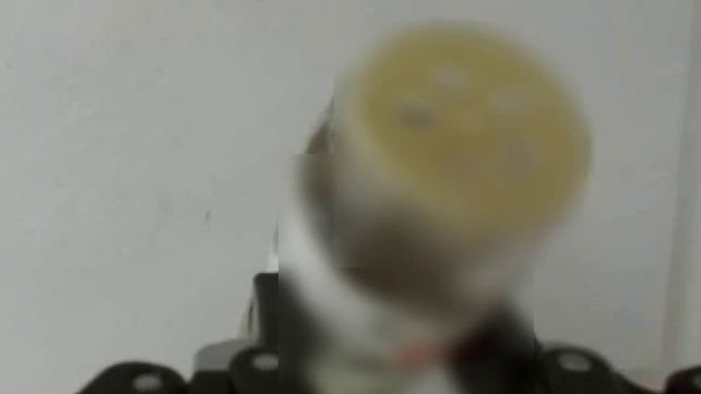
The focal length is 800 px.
[INFO] larger camera distance pixel (642, 285) or pixel (456, 264): Pixel (642, 285)
[INFO] range pixel (492, 273) to pixel (456, 264): 0.9 cm
[INFO] distance from camera to pixel (84, 252): 23.0 cm
[INFO] pixel (19, 289) camera range: 22.9 cm
[INFO] pixel (51, 267) observed depth: 22.9 cm
[INFO] lens-to-pixel (492, 273) distance: 13.2 cm
[INFO] pixel (598, 139) depth from viewpoint: 25.4 cm
[INFO] Euclidean pixel (84, 252)–pixel (51, 267): 1.1 cm
